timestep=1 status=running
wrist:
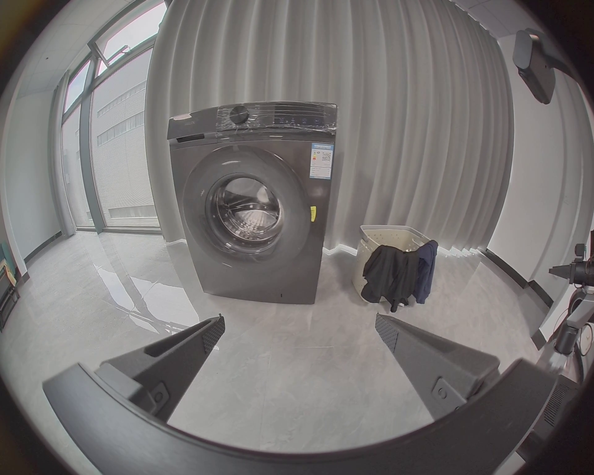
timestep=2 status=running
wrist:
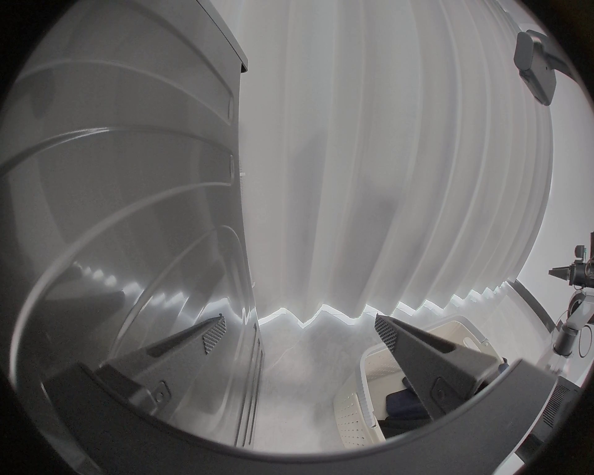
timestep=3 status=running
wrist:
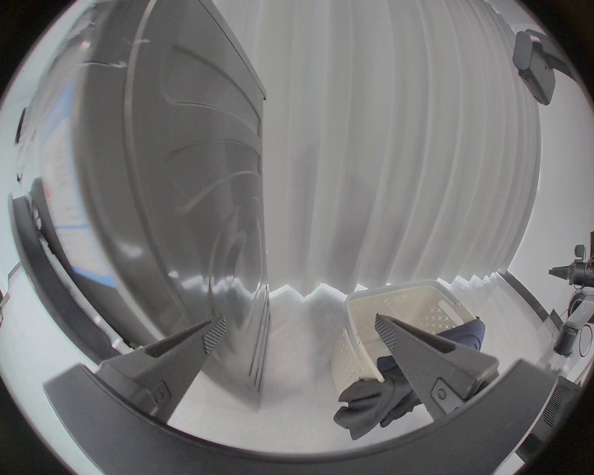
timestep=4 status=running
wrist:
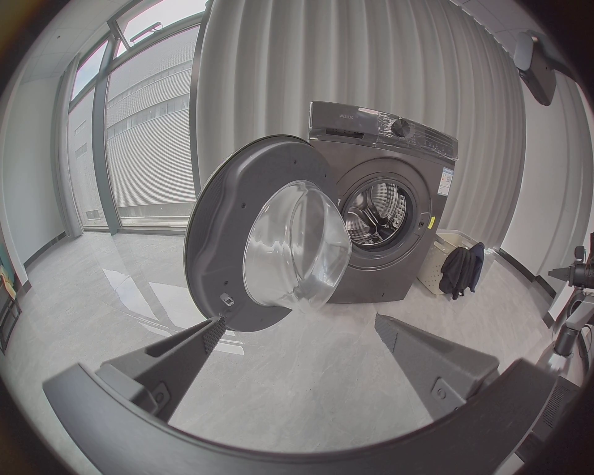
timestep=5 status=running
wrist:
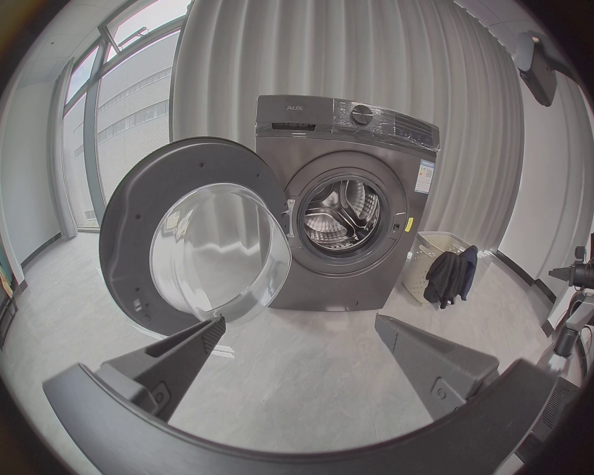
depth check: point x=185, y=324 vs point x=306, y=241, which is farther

Point x=306, y=241

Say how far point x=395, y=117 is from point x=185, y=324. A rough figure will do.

Approximately 758 millimetres

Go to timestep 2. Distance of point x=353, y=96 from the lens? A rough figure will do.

Approximately 330 millimetres

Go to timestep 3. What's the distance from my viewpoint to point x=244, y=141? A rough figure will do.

Approximately 228 millimetres

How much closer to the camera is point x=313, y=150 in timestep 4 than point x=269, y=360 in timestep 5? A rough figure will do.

208 millimetres

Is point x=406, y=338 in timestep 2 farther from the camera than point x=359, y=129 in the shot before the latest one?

No

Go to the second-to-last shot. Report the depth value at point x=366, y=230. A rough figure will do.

Approximately 892 millimetres

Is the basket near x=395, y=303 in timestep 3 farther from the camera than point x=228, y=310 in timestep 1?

No

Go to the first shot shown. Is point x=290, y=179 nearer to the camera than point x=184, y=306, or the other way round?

Point x=290, y=179

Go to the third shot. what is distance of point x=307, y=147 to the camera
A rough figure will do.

Approximately 513 millimetres

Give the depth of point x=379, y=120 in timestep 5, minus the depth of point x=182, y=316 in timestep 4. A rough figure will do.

-270 millimetres

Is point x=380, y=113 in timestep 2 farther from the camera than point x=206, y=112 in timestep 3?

Yes

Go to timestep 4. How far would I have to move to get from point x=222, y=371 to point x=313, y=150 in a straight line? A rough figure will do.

Approximately 752 millimetres

